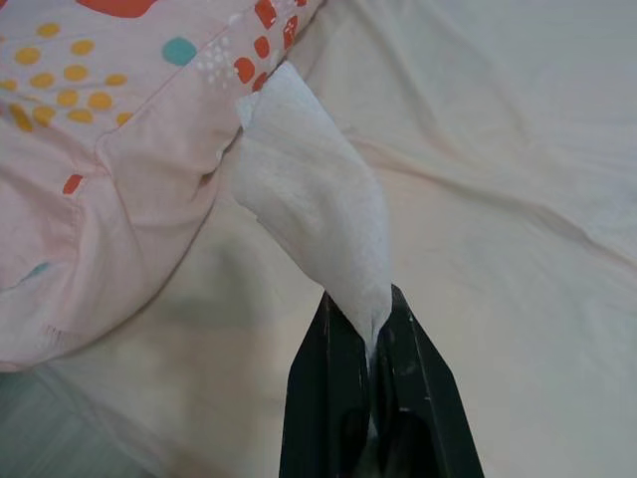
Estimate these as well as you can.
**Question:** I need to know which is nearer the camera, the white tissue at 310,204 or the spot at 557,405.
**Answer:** white tissue at 310,204

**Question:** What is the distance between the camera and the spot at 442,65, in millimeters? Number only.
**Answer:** 517

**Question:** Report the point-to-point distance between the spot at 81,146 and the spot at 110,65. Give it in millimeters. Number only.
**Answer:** 79

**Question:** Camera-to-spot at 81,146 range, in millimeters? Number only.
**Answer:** 262

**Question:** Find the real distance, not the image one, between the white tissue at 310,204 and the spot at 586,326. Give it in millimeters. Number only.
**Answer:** 370

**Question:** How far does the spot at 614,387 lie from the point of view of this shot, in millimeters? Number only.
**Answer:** 332

